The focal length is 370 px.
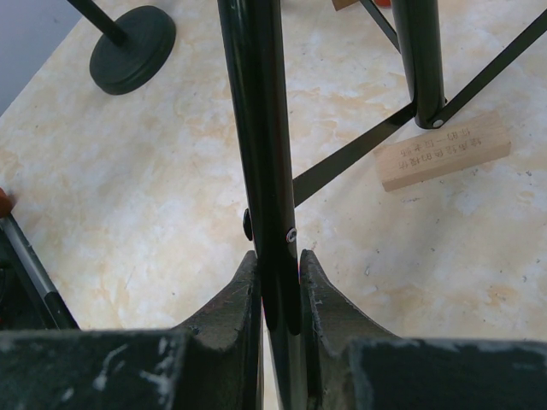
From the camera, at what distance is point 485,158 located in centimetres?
20.9

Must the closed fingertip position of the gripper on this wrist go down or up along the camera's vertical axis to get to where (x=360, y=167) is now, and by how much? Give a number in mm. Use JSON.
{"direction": "up", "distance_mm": 47}

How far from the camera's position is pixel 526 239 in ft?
0.622

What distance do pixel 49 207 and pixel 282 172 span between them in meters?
0.375

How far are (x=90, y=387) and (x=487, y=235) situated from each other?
8.48 inches

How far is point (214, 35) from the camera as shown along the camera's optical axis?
0.372m

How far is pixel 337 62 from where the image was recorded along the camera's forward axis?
0.291 meters

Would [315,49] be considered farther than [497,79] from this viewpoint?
Yes

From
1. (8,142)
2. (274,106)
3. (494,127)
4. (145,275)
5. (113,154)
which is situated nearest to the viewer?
(274,106)

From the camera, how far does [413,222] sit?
0.722 feet

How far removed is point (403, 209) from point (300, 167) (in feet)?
0.268

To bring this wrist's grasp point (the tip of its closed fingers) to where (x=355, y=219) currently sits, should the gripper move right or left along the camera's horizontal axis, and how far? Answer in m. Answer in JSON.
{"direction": "right", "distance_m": 0.048}

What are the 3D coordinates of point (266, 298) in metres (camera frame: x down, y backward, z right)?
(0.024, -0.095, -0.002)

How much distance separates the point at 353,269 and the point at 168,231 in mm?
157

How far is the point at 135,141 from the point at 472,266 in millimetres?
311

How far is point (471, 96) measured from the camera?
22.9 centimetres

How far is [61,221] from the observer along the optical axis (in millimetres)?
372

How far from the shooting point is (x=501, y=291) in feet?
0.613

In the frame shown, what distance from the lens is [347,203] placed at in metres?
0.244

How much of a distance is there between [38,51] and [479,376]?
2.198 ft

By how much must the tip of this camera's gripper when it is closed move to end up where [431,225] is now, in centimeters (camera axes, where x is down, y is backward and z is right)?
(-1.0, -6.6, 8.9)

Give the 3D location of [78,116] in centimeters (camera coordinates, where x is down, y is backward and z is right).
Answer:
(-9.9, -42.6, -21.8)

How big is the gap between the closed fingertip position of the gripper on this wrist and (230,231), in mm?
135

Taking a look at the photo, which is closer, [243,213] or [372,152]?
[372,152]

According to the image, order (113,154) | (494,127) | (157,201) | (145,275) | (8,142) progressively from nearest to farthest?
(494,127), (145,275), (157,201), (113,154), (8,142)

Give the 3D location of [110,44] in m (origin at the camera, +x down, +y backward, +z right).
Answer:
(-0.176, -0.417, -0.179)

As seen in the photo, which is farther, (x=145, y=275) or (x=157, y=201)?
(x=157, y=201)
